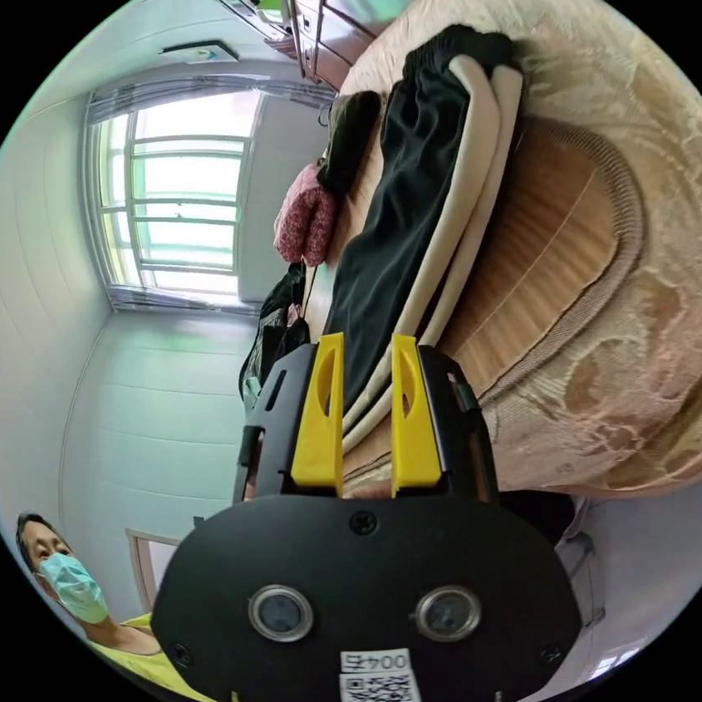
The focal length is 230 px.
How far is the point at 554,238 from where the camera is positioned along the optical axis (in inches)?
4.10

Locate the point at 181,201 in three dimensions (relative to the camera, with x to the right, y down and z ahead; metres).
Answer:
(-2.195, -1.862, 2.145)

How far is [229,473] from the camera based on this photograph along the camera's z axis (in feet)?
7.46

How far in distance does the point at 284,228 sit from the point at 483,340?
784 millimetres

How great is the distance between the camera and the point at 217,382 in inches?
113.65

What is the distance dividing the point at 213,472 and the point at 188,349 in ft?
5.93

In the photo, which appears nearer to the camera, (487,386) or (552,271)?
(552,271)

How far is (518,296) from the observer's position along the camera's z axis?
0.14m

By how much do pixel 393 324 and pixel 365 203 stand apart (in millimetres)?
409

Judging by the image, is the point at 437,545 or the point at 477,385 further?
the point at 477,385

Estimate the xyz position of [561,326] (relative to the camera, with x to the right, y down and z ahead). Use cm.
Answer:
(12.9, -1.5, 10.6)

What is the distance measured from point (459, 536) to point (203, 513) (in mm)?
3044

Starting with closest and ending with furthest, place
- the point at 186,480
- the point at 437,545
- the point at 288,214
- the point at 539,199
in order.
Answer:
the point at 437,545 → the point at 539,199 → the point at 288,214 → the point at 186,480

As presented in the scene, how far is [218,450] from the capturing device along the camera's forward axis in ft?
7.84

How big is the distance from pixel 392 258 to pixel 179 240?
370.6cm

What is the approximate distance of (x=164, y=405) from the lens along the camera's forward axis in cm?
245.1

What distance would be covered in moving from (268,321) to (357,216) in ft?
3.21

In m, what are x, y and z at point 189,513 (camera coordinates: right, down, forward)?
(-1.817, 1.768, 1.850)

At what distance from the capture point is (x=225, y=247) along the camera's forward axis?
286.1 centimetres

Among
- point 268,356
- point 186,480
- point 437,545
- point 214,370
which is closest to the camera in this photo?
point 437,545

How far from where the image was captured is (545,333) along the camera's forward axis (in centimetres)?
11.7

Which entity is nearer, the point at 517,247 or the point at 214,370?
the point at 517,247

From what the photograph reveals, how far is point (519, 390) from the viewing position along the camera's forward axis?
5.33 inches
